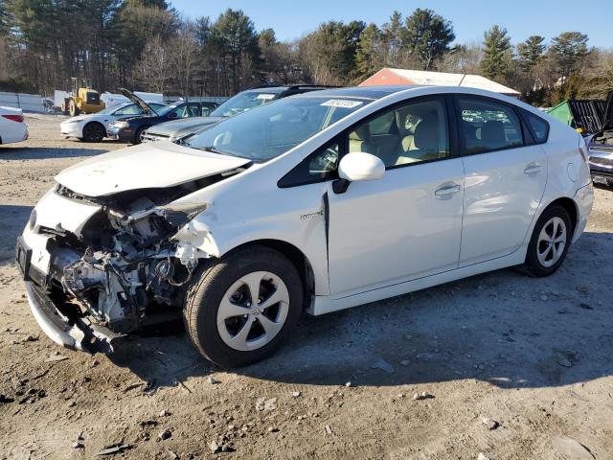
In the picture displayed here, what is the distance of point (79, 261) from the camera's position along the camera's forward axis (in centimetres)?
305

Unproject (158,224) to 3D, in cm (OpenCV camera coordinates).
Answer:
(-94, -3, 320)

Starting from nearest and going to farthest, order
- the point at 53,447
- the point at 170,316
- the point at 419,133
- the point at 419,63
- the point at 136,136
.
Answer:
1. the point at 53,447
2. the point at 170,316
3. the point at 419,133
4. the point at 136,136
5. the point at 419,63

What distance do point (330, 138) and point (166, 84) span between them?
6200 cm

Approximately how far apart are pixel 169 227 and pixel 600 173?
8772 millimetres

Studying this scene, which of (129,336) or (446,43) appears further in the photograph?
(446,43)

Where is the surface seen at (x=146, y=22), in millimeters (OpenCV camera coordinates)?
(-19911, -25736, 62844)

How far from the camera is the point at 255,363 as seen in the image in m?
3.30

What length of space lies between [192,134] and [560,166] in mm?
3348

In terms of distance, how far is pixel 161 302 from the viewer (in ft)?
10.1

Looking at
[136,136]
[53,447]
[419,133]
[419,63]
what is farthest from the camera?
[419,63]

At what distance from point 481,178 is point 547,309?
4.18 ft

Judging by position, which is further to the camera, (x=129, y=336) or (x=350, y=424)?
(x=129, y=336)

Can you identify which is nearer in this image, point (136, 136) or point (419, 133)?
point (419, 133)

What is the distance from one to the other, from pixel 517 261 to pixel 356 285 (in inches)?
73.2

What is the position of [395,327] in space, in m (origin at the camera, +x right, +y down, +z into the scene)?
(0.68, 0.74, 3.86)

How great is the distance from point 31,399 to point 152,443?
2.91ft

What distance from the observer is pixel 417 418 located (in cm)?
285

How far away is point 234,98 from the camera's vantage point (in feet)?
35.5

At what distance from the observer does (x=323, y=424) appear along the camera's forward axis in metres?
2.78

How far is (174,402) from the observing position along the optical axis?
2936 mm

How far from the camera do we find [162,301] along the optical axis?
3.06 meters

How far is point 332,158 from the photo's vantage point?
3.41 metres
